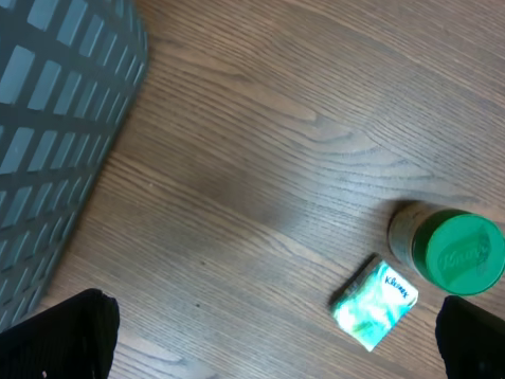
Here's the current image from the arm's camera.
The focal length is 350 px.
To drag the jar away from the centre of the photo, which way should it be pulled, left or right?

right

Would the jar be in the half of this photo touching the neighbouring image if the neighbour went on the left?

no

